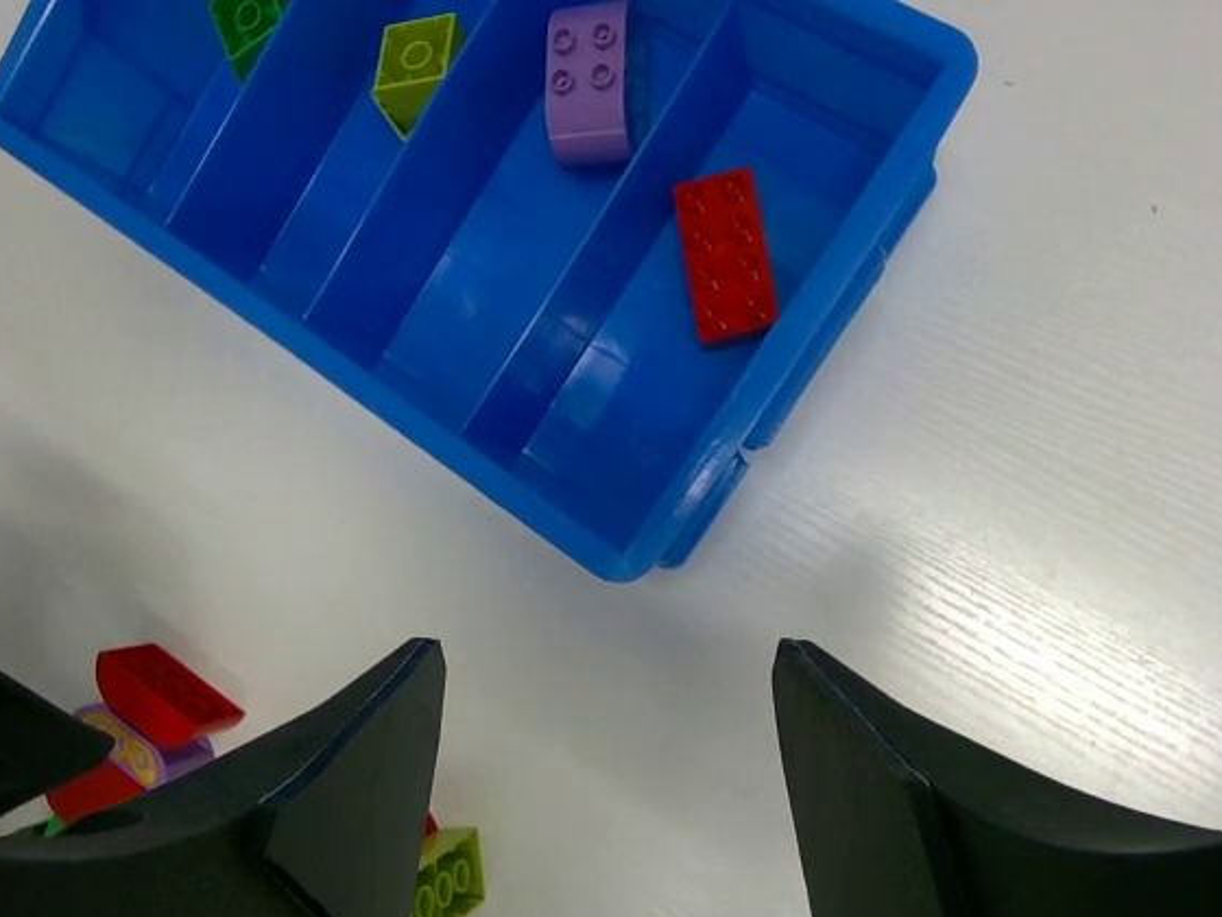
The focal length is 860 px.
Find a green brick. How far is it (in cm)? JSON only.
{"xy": [420, 49], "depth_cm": 34.3}
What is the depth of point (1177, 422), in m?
0.309
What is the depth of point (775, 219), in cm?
34.5
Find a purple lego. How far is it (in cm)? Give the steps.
Position in the image: (585, 92)
Edges: (547, 85), (623, 82)
Size in pixels = √((623 - 547)² + (85 - 82)²) = 76 px
Real size ≈ 2.9 cm
Distance from the camera = focal length × real size / size in pixels = 860 × 2.9 / 76 = 32.8 cm
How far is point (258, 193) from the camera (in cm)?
38.1
